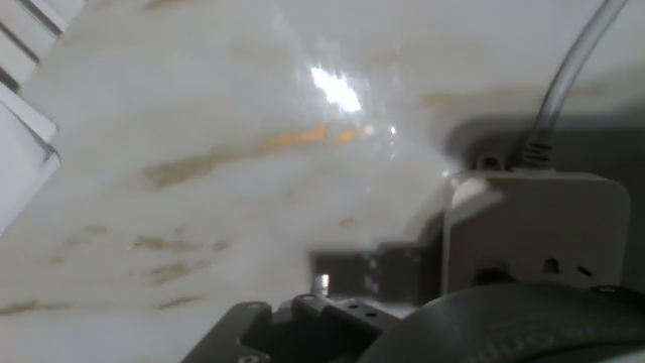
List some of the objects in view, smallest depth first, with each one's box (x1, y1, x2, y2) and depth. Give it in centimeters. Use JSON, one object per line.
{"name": "white plastic object", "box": [441, 169, 630, 294], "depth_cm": 20.3}
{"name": "white plastic object", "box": [0, 0, 56, 59], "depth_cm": 26.9}
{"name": "white plastic object", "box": [0, 31, 36, 85], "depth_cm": 27.2}
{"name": "white plastic object", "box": [0, 85, 60, 235], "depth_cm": 28.0}

